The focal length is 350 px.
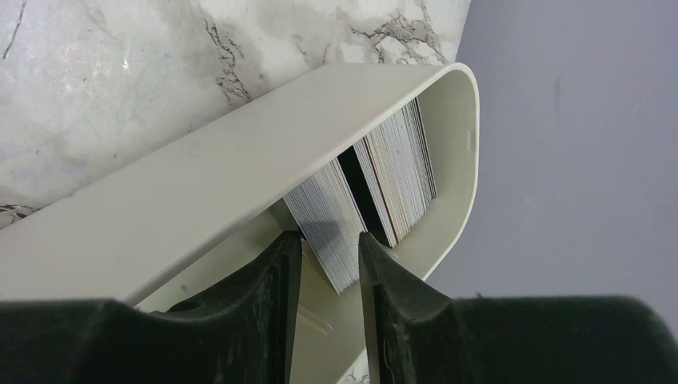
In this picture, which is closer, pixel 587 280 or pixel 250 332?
pixel 250 332

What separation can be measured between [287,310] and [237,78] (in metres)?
0.110

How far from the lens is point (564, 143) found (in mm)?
279

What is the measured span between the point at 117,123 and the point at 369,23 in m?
0.154

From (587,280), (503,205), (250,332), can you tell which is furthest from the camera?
(503,205)

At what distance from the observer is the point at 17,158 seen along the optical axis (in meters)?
0.113

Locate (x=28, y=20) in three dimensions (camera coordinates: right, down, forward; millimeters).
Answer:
(-97, -54, 106)

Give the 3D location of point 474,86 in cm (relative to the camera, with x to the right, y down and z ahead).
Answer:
(6.3, -5.1, 16.4)

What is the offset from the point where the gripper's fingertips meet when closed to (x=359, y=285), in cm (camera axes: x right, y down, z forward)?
(1.5, 2.9, 3.5)

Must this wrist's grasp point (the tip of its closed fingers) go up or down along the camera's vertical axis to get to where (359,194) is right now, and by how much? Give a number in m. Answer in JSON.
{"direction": "up", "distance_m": 0.019}

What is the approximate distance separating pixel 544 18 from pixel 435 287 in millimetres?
262

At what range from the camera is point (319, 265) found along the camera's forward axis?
0.172 m

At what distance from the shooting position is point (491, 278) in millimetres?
315

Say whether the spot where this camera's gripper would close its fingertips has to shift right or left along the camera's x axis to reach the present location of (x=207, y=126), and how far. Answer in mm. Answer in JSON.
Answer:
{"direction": "left", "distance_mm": 53}

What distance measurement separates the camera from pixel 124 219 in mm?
105

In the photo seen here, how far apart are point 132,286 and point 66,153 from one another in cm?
7.3

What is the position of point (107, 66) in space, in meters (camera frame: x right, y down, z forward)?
(-0.084, -0.046, 0.124)

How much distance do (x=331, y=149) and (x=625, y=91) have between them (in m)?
0.264

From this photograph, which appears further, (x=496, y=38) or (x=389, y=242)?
(x=496, y=38)

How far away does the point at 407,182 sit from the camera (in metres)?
0.187

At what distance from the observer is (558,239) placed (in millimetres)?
280

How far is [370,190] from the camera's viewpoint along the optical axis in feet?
0.538

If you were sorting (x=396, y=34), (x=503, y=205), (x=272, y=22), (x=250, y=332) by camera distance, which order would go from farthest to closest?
(x=503, y=205)
(x=396, y=34)
(x=272, y=22)
(x=250, y=332)

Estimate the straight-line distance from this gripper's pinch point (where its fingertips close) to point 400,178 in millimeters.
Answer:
55

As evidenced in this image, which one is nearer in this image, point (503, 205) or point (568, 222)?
point (568, 222)

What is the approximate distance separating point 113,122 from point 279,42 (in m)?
0.085

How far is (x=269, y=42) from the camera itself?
0.169m
